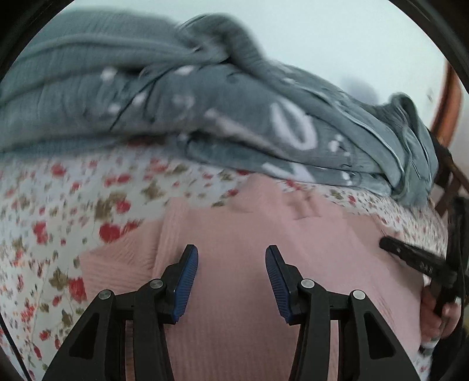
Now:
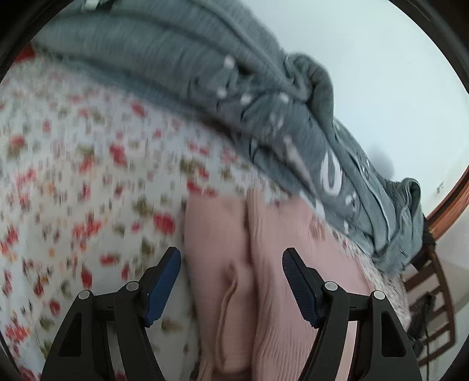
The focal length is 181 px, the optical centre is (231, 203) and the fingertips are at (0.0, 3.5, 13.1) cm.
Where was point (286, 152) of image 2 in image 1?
[219, 127]
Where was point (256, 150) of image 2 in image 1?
[188, 143]
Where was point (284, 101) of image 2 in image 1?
[183, 73]
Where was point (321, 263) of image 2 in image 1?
[311, 245]
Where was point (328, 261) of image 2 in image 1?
[323, 237]
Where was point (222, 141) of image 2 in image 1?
[152, 152]
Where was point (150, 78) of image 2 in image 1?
[55, 134]
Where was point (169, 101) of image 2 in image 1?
[83, 143]
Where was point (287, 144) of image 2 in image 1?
[214, 118]
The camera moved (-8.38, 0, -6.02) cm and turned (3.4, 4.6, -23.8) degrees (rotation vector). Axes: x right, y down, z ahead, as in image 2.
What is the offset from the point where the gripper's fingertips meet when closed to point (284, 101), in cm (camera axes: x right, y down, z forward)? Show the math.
Same point in image 1: (183, 73)
Lens distortion: too large to triangulate
Depth by eye ≈ 23.5 cm
Right of the camera ≈ 8.0 cm
Down from the camera ≈ -15.6 cm
From the fingertips = (right, down, depth) − fingertips = (8.0, -15.6, 23.5) − (0.0, 3.5, 13.1) = (8.0, -19.1, 10.4) cm
Between the fingers? no
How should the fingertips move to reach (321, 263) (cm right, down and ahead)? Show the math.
Same point in image 1: (311, 245)
Lens distortion: too large to triangulate
Depth by eye ≈ 22.6 cm
Right of the camera ≈ 12.9 cm
Down from the camera ≈ 8.6 cm
From the fingertips = (right, down, depth) − fingertips = (12.9, 8.6, 22.6) − (0.0, 3.5, 13.1) = (12.9, 5.1, 9.5) cm
Between the fingers? no
